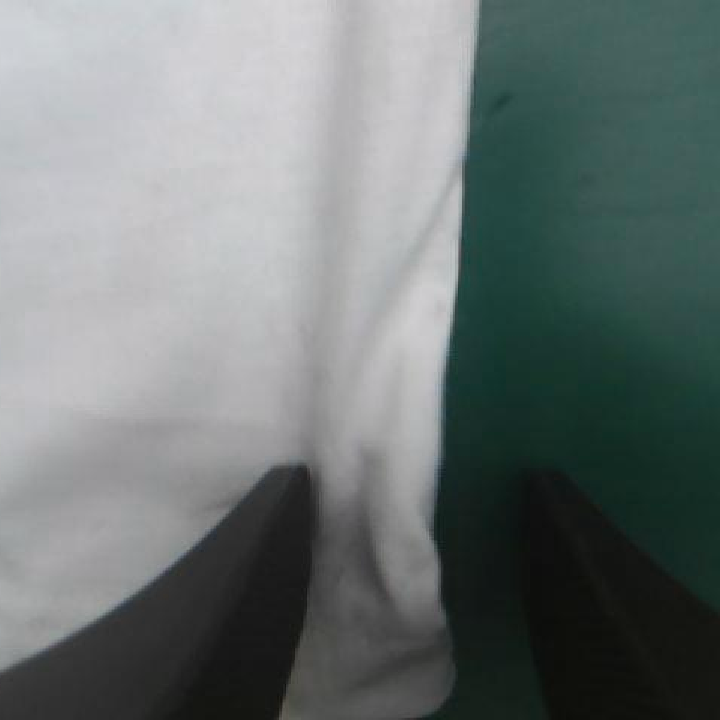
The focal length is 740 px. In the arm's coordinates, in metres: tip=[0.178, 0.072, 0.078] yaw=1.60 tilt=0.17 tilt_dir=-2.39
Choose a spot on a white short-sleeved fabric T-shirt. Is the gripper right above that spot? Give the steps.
White short-sleeved fabric T-shirt: pixel (194, 201)
Where the gripper would land: (415, 520)
Gap right in the picture: about -0.035 m
Gap up in the picture: about 0.051 m
Picture right, in the arm's axes = (cos(yaw), sin(yaw)) = (cos(1.60), sin(1.60)) = (-0.029, 1.000)
Picture up, in the arm's axes = (-sin(yaw), cos(yaw)) = (-1.000, -0.029)
Move = gap right * picture right + gap up * picture up = -0.035 * (-0.029, 1.000) + 0.051 * (-1.000, -0.029) = (-0.050, -0.036) m
New position = tip + move = (0.178, 0.072) + (-0.050, -0.036) = (0.128, 0.036) m
Distance to move = sqrt((-0.050)^2 + (-0.036)^2) = 0.062 m
Lined up (within 0.02 m)? 0.062 >= 0.02, so no
